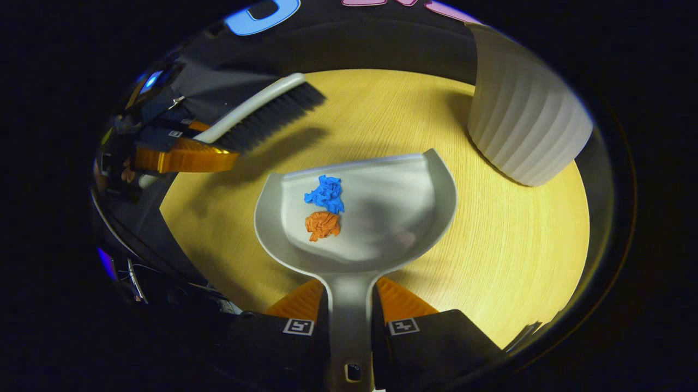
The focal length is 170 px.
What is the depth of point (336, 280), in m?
0.111
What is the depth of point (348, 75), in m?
0.365
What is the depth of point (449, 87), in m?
0.278
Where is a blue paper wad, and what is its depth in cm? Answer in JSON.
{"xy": [326, 194], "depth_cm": 18.0}
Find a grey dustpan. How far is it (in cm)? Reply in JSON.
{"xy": [392, 218], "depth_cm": 16.0}
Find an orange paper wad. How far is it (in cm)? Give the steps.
Location: (322, 225)
Edges: (306, 229), (339, 221)
Span in pixels = sqrt((339 - 306)**2 + (229 - 221)**2) = 34 px
Real span ~ 3.5 cm
Distance from the camera = focal length * real span / span in pixels = 170 * 3.5 / 34 = 17.5 cm
